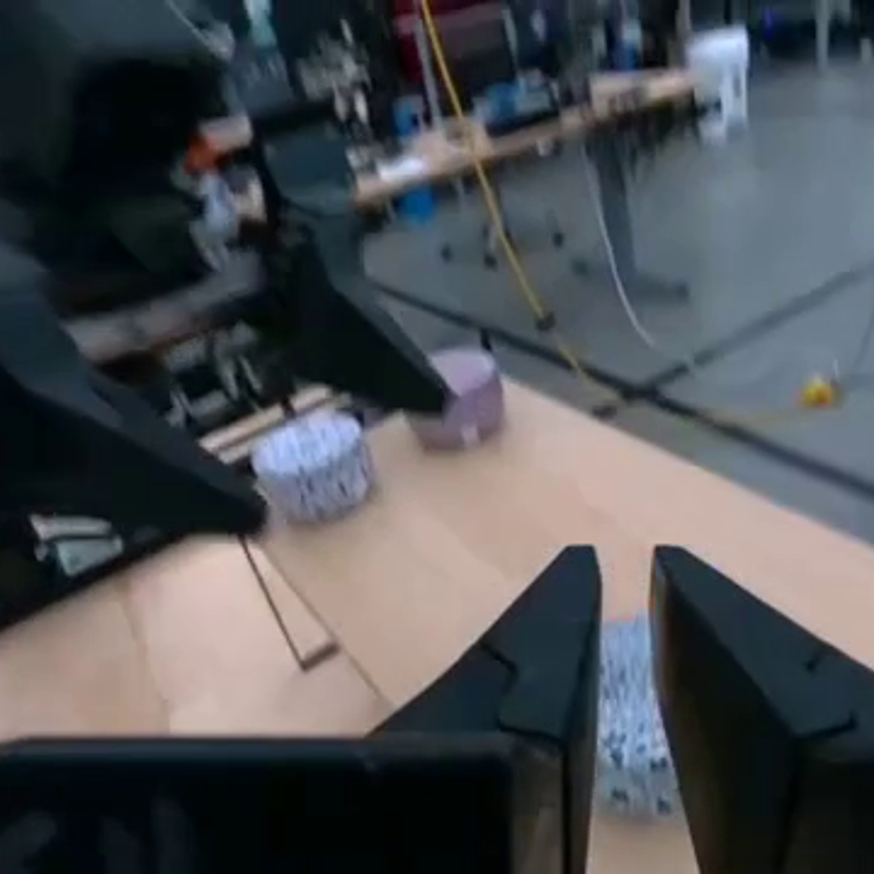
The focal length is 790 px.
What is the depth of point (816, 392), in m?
2.319
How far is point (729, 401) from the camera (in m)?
2.388
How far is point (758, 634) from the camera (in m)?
0.077
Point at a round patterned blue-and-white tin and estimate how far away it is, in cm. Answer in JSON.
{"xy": [309, 457], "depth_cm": 42.3}
